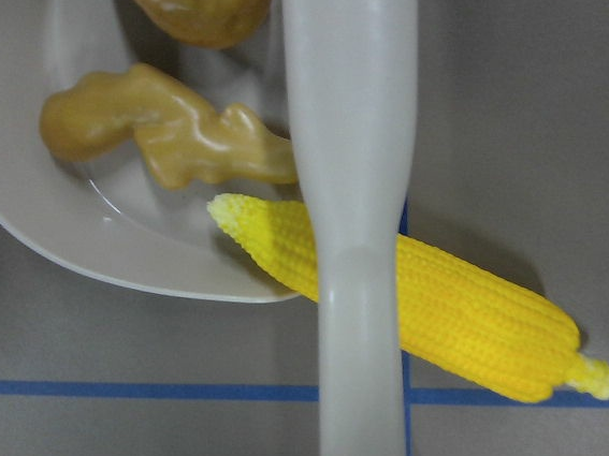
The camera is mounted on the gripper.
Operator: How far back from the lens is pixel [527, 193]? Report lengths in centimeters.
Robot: Approximately 24.3 cm
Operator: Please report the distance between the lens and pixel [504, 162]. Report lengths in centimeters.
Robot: Approximately 24.2 cm
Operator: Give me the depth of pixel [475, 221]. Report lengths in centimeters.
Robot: Approximately 25.1 cm
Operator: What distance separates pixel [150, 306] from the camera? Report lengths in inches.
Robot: Approximately 11.6 in
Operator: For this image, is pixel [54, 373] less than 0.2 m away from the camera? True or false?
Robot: False
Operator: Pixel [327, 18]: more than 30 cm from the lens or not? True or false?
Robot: False
